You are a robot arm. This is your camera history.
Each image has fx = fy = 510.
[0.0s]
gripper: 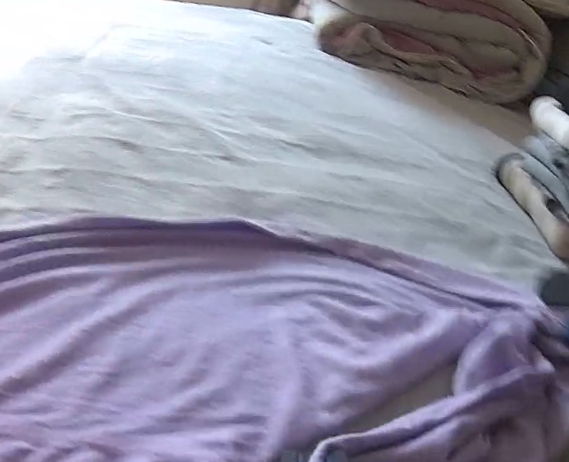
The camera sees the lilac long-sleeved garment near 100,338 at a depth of 20.7 cm.
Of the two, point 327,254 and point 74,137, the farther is point 74,137.
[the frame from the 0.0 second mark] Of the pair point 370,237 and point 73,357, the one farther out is point 370,237.
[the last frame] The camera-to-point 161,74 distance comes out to 60.4 cm.
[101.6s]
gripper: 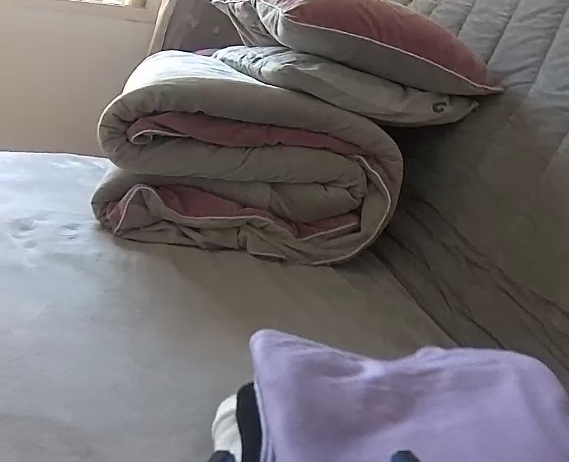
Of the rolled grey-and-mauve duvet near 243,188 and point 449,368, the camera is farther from the rolled grey-and-mauve duvet near 243,188.
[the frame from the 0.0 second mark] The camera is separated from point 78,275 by 23.9 cm.
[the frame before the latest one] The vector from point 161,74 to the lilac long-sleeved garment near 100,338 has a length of 47.2 cm.
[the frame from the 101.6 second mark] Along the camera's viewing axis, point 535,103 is 76.2 cm out.
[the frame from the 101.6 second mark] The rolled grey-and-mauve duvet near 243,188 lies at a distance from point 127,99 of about 23.3 cm.
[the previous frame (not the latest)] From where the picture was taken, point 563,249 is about 42.8 cm away.
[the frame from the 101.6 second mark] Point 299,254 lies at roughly 83.1 cm from the camera.
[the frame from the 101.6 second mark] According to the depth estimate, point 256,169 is 80.4 cm from the camera.
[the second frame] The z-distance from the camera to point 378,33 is 76.5 cm.
